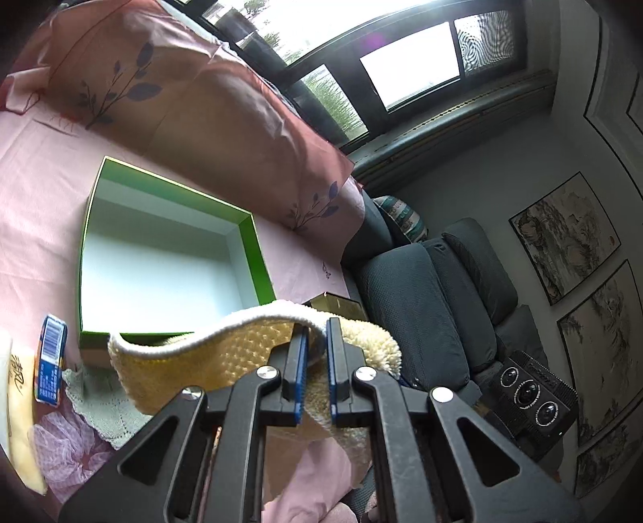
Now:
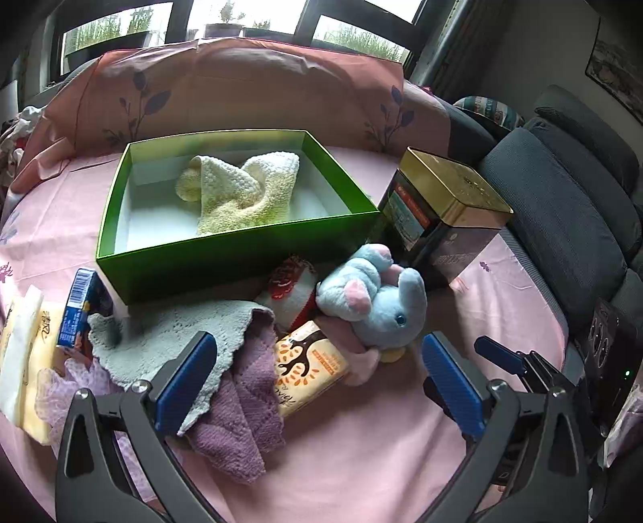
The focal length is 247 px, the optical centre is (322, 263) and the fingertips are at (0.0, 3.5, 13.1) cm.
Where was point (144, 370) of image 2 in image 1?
[127, 429]
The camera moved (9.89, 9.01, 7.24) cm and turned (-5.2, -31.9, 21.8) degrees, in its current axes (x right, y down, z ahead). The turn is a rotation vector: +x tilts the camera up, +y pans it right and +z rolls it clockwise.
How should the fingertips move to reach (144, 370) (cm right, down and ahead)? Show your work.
In image 1: (127, 429)
Lens distortion: large, but it mostly cancels out here
With the camera's turn undone = (127, 429) rotated by (5.2, 31.9, -21.8) degrees = (348, 400)
Parallax in x = 348 - 144 = 204 px
Pixels from centre = 348 - 322 = 26 px
Depth = (focal length * move right - pixels from centre * move ahead) / parallax = (247 * 9.89 - 26 * 7.24) / 204 = (2442.83 - 188.24) / 204 = 2254.59 / 204 = 11.1 cm
Right of the camera ~ -10.9 cm
Down from the camera ~ 6.6 cm
Offset = (right, down, depth) - fingertips = (-10.9, 6.6, 11.1) - (0.0, 3.5, 13.1) = (-10.9, 3.1, -2.0) cm
Between the fingers? no
